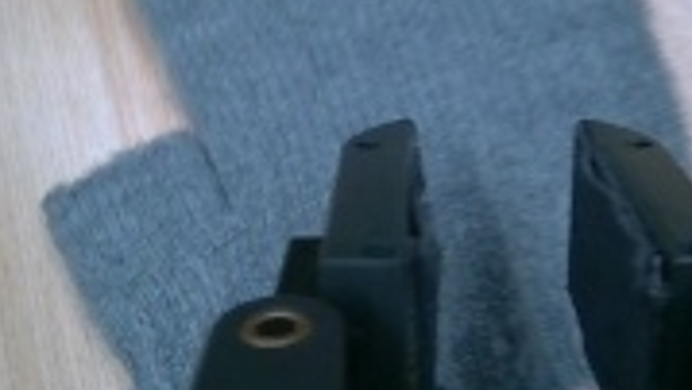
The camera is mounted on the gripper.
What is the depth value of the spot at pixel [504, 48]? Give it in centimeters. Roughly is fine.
Roughly 15 cm
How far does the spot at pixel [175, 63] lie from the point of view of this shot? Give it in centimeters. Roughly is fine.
Roughly 16 cm
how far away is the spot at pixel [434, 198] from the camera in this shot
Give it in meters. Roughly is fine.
Roughly 0.14 m
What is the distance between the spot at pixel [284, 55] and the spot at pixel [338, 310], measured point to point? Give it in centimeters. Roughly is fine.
Roughly 9 cm
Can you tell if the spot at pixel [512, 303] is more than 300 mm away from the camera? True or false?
False
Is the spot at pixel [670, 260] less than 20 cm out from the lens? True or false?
True
